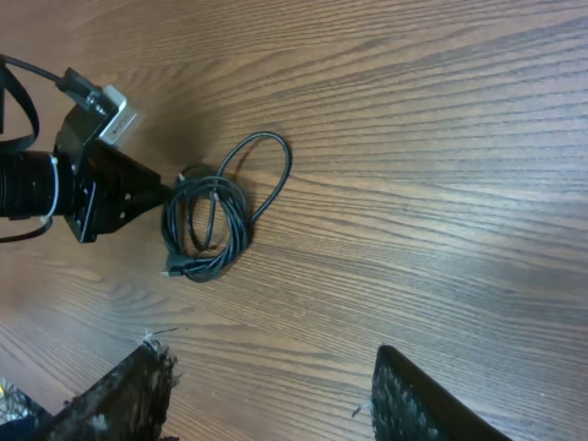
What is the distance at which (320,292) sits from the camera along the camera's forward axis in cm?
37.4

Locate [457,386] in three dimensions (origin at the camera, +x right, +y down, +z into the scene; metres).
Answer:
(0.127, 0.129, 0.314)

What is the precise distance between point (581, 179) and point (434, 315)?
0.140 m

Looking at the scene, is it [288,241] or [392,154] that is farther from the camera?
[288,241]

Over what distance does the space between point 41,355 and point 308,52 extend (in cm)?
65.7

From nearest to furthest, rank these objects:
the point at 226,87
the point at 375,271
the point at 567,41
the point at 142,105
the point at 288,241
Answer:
the point at 567,41 → the point at 375,271 → the point at 288,241 → the point at 226,87 → the point at 142,105

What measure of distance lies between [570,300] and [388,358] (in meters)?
0.252

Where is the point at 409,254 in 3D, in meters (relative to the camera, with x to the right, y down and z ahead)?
(0.095, 0.028, 0.330)

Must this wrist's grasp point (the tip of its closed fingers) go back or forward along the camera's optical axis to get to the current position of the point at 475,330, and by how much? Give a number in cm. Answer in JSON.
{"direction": "forward", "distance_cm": 21.1}

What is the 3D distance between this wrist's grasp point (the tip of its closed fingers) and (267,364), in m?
0.334

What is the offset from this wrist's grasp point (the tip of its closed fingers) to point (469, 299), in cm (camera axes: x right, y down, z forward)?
(13.8, 2.6, 21.3)

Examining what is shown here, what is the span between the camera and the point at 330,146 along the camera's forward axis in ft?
1.197

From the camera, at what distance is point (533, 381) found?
0.287 metres

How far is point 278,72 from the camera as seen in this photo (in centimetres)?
39.2

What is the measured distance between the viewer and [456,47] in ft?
1.010

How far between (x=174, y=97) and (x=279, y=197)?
195 millimetres

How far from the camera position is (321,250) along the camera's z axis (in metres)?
0.372

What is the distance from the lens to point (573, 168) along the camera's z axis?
0.894 ft

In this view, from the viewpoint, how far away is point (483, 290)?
0.303 m

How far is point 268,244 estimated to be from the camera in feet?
1.323

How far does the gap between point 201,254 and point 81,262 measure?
0.837 ft

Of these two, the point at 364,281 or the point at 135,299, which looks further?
the point at 135,299

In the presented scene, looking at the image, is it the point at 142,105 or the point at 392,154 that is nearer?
the point at 392,154

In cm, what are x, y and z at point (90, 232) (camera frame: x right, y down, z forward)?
(-18.0, 1.0, 34.2)

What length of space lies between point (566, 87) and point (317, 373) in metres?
0.303

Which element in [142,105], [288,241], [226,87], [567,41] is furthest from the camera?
[142,105]

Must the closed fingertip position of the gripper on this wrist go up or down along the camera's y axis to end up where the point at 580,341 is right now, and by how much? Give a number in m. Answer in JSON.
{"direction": "down", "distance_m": 0.047}
